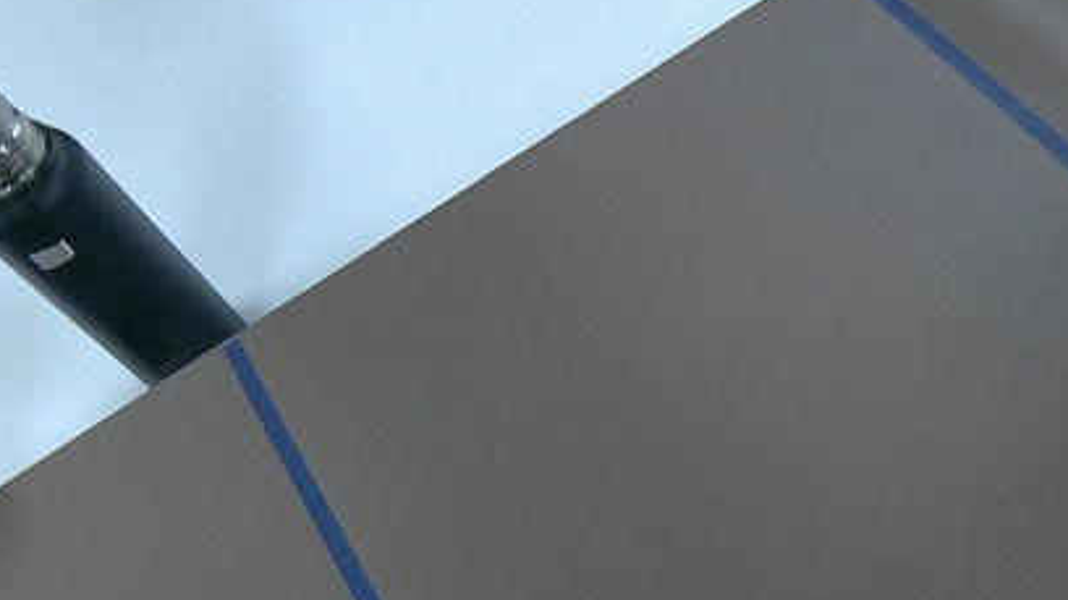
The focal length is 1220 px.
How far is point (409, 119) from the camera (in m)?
0.843
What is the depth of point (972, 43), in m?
0.647
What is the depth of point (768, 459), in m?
0.560
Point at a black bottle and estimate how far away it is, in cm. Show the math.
Location: (32, 195)
Edge pixels: (22, 274), (114, 181)
Size in pixels = √((114 − 22)² + (274 − 181)²) = 131 px
Actual size ≈ 6.6 cm
Distance = focal length × actual size ÷ size in pixels = 1220 × 6.6 ÷ 131 = 61.5 cm
